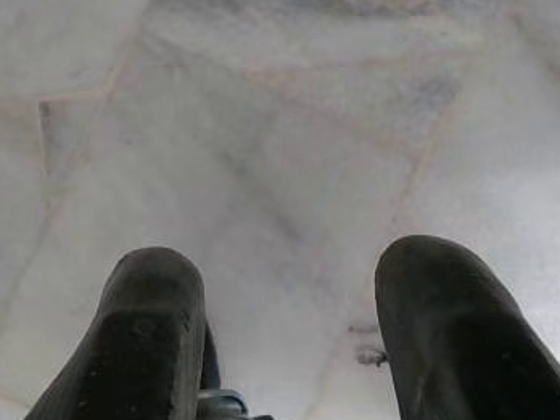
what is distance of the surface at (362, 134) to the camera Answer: 670 millimeters
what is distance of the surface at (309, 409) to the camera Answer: 647 millimeters
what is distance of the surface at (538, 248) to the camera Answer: 692 millimeters
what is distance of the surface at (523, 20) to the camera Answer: 702 millimeters
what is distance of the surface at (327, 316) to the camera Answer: 655 millimeters
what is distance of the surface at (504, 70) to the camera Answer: 696 millimeters
